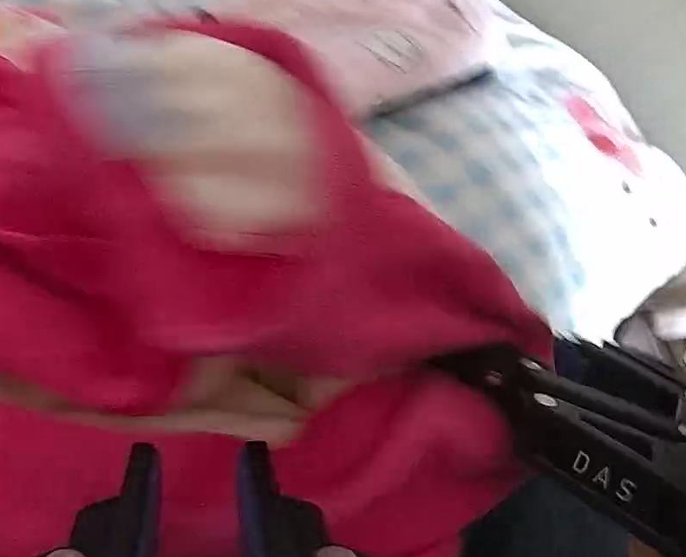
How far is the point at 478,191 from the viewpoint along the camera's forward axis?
35.4 centimetres

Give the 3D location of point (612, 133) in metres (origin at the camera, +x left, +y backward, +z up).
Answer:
(-0.284, -0.489, 0.147)

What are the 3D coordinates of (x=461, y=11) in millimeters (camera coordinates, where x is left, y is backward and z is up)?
(-100, -363, 196)

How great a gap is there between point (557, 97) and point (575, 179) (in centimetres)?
11.5

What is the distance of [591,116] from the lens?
1.598ft

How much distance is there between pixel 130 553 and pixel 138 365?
0.071m

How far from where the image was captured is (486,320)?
7.28 inches

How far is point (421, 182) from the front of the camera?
350 mm

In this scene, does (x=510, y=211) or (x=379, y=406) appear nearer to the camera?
(x=379, y=406)

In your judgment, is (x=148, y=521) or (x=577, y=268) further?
(x=577, y=268)

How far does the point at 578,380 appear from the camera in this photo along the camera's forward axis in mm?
217

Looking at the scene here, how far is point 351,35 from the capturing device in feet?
1.115

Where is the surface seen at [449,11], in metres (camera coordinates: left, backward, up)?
(-0.090, -0.361, 0.195)

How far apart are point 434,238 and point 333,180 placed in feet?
0.126

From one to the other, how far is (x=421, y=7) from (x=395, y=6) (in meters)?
0.019

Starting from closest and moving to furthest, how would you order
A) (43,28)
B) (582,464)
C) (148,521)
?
(148,521) → (582,464) → (43,28)

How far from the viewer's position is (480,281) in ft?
0.576

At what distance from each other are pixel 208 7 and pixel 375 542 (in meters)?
0.384

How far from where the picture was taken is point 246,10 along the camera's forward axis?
0.338 metres

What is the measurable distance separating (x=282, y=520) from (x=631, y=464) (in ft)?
0.376

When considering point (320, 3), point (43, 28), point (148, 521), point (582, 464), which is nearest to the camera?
point (148, 521)

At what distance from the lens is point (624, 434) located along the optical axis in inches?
6.31

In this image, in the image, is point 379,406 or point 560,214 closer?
point 379,406
